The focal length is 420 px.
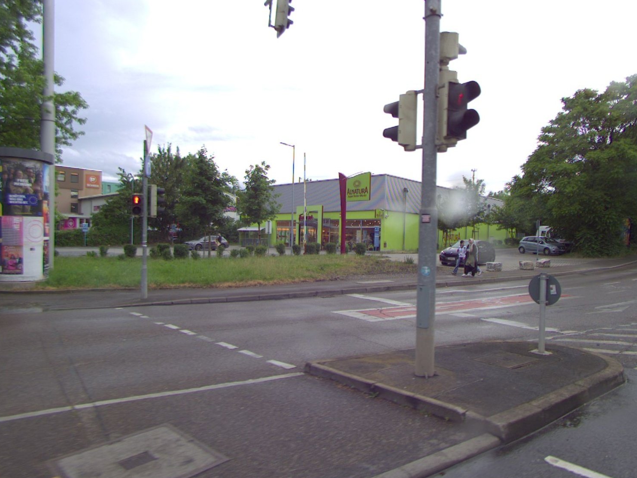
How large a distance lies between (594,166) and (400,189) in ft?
56.9

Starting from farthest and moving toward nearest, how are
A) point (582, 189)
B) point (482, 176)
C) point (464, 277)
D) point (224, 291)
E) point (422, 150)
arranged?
point (482, 176)
point (582, 189)
point (464, 277)
point (224, 291)
point (422, 150)

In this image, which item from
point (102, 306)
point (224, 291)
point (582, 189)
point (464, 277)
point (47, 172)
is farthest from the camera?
point (582, 189)

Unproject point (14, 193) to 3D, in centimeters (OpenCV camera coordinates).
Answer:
(-914, -131, 1276)

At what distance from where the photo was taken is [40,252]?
525 inches

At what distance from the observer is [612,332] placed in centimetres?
766

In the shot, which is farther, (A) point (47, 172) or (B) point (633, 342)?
(A) point (47, 172)

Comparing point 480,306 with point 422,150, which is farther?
point 480,306

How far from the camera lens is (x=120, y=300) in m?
11.5

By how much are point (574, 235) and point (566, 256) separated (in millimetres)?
7031

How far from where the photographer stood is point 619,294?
1309 cm

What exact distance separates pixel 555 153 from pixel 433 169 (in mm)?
35329

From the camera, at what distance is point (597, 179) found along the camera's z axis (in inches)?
1345

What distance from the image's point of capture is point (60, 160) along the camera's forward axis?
17402 millimetres

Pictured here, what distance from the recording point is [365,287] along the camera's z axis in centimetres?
1483

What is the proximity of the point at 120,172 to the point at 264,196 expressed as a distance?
105 feet

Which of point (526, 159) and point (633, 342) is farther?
point (526, 159)

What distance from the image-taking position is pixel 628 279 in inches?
695

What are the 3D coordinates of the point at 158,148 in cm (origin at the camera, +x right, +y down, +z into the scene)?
(-2042, -1104, 5421)

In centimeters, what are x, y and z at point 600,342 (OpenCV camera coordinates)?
(463, 163, 689)

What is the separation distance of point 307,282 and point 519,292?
23.1ft

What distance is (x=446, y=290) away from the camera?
1422 centimetres

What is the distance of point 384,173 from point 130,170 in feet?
101
